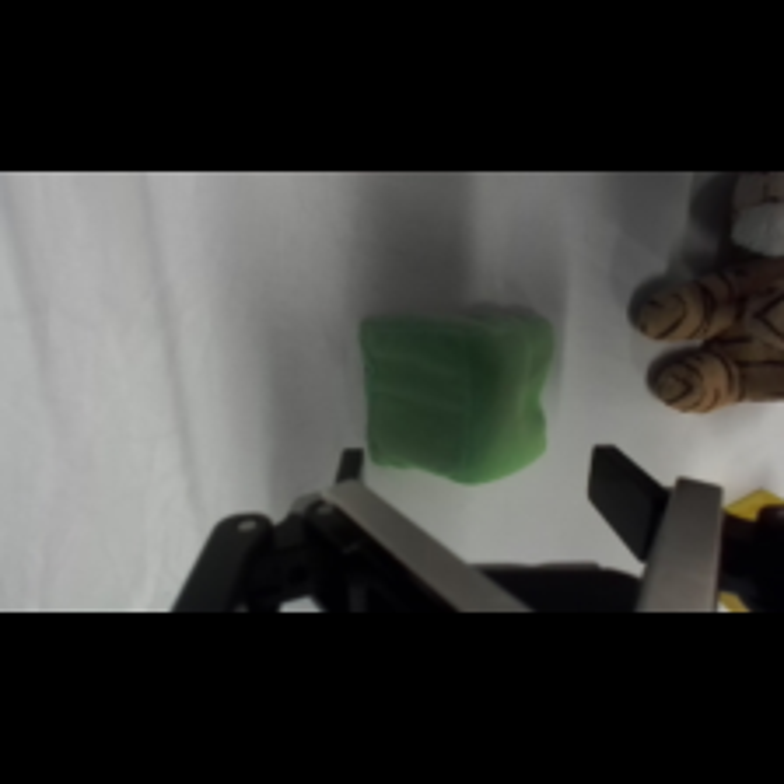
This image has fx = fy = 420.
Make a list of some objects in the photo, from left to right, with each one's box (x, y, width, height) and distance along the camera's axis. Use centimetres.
- green block: [360, 315, 193, 168], 18.8 cm
- brown striped plush toy: [637, 175, 147, 238], 20.1 cm

